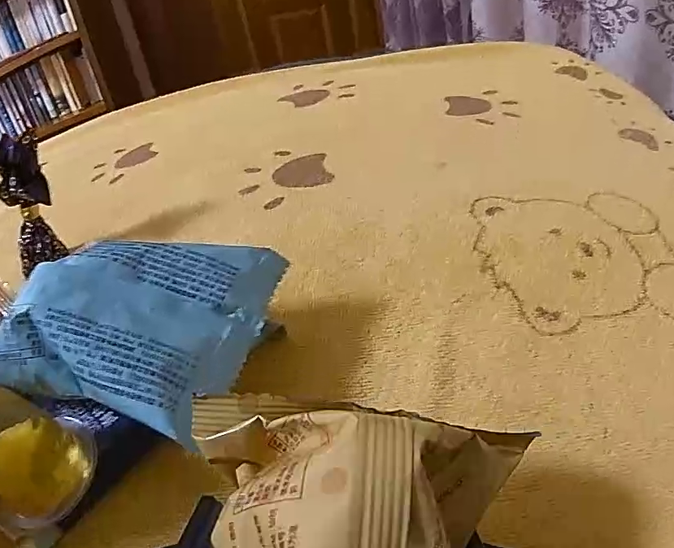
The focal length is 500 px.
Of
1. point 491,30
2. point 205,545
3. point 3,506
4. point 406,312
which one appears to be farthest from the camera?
point 491,30

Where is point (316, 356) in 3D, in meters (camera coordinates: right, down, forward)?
(-0.008, 0.031, 0.184)

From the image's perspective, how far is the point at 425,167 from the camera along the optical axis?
285 millimetres

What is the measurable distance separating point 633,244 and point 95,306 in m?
0.228

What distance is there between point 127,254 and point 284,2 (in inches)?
61.05

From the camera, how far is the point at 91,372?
13.7cm

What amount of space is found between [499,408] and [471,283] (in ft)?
0.206

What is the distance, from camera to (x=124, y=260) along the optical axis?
161 millimetres

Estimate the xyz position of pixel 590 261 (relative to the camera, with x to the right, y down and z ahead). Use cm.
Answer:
(11.3, -1.0, 20.4)

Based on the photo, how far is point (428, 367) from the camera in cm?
17.2

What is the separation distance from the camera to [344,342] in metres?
0.188

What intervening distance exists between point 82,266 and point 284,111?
0.888 ft

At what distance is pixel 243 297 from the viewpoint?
16.7cm

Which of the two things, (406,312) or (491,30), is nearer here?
(406,312)

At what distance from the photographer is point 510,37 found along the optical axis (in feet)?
2.863

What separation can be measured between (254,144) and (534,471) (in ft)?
0.949

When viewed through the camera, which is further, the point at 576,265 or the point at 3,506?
the point at 576,265

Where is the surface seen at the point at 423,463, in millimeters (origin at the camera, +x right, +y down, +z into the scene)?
(16, 35, 88)

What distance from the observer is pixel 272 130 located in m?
0.364

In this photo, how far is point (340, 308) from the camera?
0.203m

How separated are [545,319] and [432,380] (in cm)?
5.4

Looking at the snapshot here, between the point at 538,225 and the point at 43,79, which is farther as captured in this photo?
the point at 43,79

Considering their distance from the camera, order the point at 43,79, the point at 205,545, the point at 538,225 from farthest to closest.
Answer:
the point at 43,79 > the point at 538,225 > the point at 205,545
